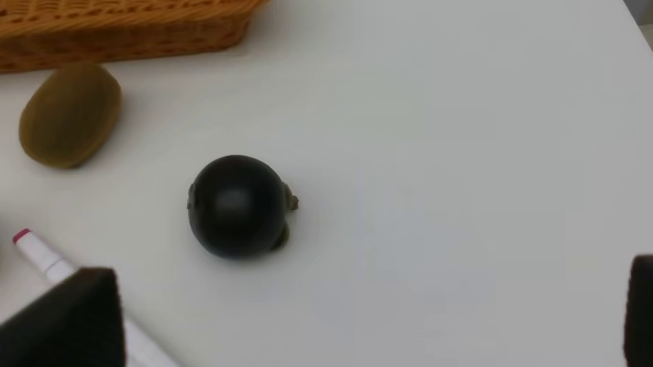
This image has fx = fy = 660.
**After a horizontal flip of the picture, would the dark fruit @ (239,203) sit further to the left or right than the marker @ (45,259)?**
Left.

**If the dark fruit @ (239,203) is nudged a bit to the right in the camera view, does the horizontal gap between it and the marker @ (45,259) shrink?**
No.

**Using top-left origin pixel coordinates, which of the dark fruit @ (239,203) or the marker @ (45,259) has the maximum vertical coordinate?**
The marker.

